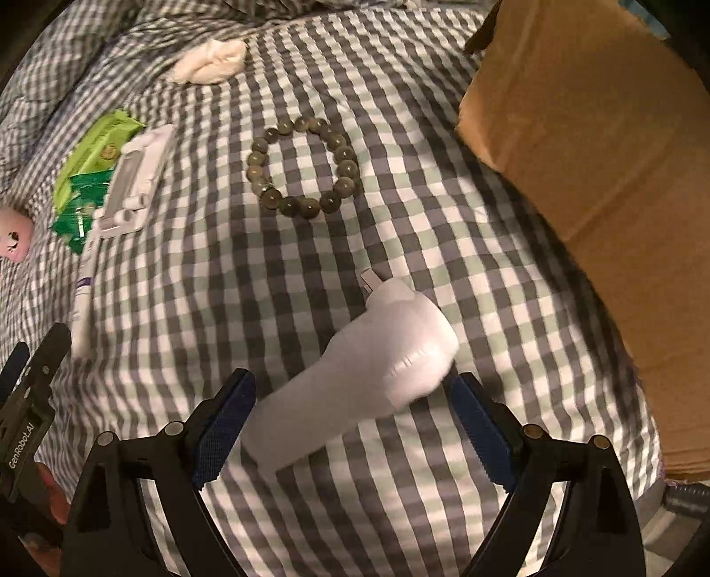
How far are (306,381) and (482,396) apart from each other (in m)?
0.070

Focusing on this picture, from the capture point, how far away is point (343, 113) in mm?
156

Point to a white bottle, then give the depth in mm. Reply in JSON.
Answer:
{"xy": [355, 377], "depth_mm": 105}

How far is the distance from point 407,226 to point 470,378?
8.1 cm

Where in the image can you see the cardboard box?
(613, 187)

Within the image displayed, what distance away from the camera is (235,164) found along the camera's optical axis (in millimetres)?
157

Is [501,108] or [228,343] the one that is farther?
[228,343]

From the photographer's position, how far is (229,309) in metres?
0.136

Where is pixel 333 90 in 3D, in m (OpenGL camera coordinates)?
(-0.016, 0.155, -0.162)

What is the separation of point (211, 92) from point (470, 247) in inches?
10.39

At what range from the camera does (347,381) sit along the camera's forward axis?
105 millimetres

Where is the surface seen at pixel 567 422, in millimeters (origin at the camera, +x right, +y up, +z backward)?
(118, -70, -106)

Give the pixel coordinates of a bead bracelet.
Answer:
[304,167]

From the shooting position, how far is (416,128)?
0.147m

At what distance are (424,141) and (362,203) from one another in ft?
0.190

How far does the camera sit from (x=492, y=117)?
0.090 meters

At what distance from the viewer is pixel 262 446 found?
109 mm

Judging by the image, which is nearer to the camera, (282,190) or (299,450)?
(299,450)

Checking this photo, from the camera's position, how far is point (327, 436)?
106mm

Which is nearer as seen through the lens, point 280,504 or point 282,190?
point 280,504
